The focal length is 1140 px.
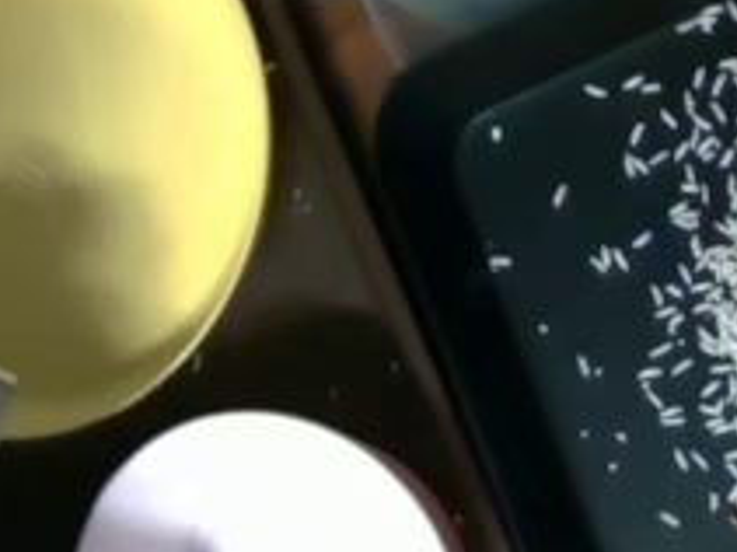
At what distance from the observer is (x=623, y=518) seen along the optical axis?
12.70 inches

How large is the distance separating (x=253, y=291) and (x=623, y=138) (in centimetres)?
12.6

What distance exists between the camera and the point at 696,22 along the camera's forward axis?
32.0cm

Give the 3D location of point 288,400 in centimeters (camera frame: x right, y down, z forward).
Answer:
(-2.4, 4.0, 36.4)

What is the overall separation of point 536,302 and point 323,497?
0.291 ft

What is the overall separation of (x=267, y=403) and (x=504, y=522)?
0.090 m

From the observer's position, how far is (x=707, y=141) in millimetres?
317

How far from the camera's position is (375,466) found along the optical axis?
13.31 inches

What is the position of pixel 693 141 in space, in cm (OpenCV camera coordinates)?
(9.3, -3.9, 31.9)

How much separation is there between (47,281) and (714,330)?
0.720 ft

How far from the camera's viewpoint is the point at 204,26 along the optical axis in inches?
14.67

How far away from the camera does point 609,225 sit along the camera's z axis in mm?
327

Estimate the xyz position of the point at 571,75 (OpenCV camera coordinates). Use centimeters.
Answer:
(6.1, -5.9, 33.4)

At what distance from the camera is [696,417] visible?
0.314 m

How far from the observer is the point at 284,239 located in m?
0.367

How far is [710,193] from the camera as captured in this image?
1.036ft

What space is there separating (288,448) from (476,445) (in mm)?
58
